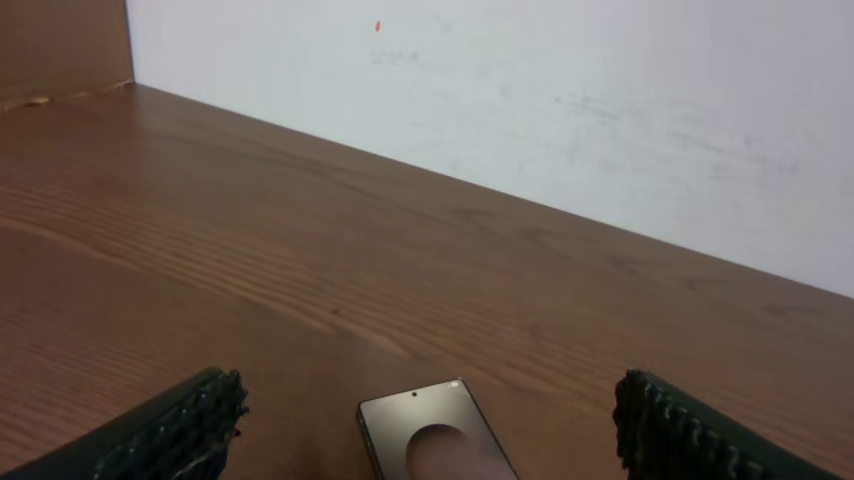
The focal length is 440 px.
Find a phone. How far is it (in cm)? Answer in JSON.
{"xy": [431, 442], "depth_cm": 26.2}
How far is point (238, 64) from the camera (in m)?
0.617
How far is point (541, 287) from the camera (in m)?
0.440
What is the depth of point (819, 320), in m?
0.522
